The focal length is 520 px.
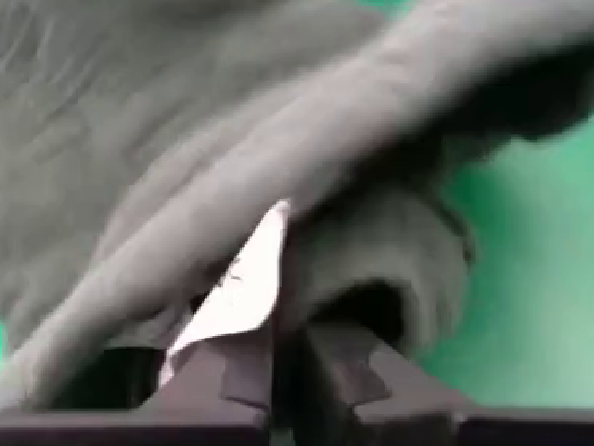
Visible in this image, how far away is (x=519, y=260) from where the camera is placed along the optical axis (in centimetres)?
19.0

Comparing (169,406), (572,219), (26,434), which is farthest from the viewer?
(572,219)

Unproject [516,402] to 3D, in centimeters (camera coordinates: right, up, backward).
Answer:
(6.7, -5.5, -16.8)

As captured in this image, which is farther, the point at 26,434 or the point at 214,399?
the point at 214,399

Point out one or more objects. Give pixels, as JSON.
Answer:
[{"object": "green garment", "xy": [137, 120]}]

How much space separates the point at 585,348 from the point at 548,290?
21 mm

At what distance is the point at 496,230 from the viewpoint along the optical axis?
198mm

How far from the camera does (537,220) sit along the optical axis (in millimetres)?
195

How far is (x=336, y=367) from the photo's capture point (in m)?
0.067

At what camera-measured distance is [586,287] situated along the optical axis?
179mm

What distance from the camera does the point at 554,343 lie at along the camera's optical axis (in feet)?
0.569

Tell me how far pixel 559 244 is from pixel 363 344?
14.1cm

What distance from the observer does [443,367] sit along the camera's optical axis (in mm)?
179

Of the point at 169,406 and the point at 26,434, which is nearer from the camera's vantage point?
the point at 26,434

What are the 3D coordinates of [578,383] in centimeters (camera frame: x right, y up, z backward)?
(8.4, -4.8, -16.6)

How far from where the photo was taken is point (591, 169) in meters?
0.198

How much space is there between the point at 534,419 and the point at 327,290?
52 millimetres

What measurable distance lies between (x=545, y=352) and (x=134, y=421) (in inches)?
6.59
